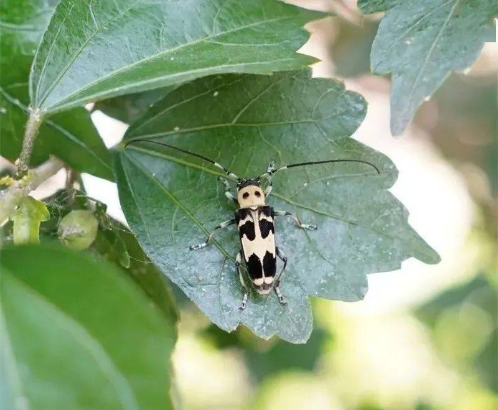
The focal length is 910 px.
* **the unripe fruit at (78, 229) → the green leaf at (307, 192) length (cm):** 4
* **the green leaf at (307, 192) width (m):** 0.04
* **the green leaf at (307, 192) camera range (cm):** 14
